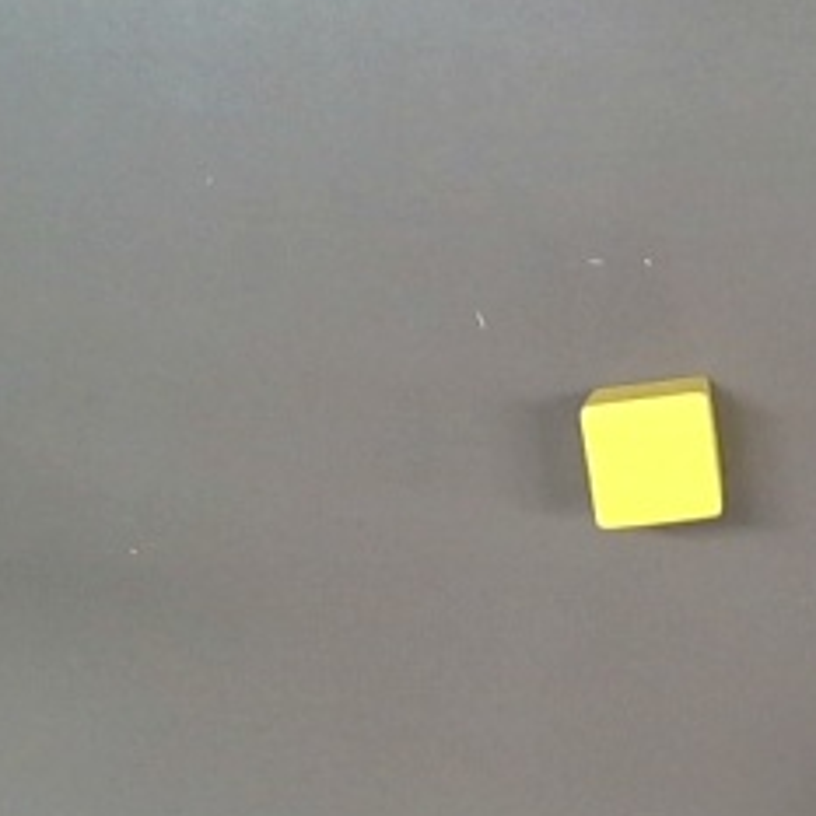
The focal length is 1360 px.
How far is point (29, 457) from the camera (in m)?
0.61
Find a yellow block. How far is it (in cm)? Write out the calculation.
Pixel: (646, 436)
Edges: (643, 386), (660, 522)
Apparent size = sqrt((660 - 643)**2 + (522 - 386)**2) = 137 px
Real size ~ 5.3 cm
Depth = focal length * real size / apparent size = 1360 * 5.3 / 137 = 52.6 cm
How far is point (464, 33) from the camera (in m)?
0.55
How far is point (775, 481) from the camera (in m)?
0.57
